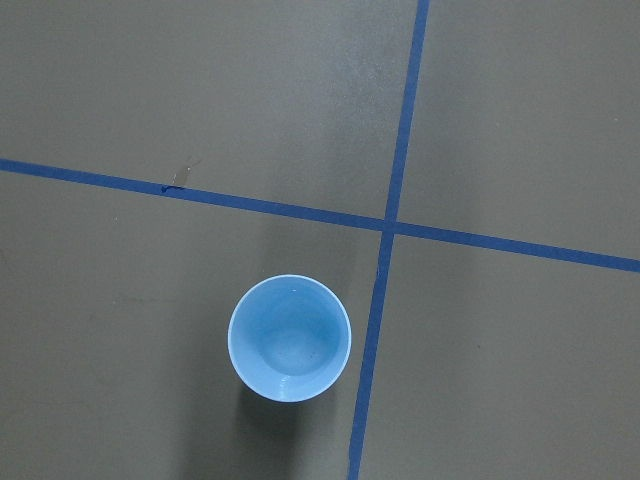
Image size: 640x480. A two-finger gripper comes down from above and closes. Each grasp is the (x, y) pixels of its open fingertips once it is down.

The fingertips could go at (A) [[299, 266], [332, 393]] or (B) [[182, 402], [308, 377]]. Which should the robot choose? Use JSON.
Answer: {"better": "A", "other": "finger_hits_object"}

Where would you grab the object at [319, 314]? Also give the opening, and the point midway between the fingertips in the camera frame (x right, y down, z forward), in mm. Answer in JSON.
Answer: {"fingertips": [[264, 276], [322, 396]], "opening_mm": 90, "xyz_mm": [-19, 66, 316]}

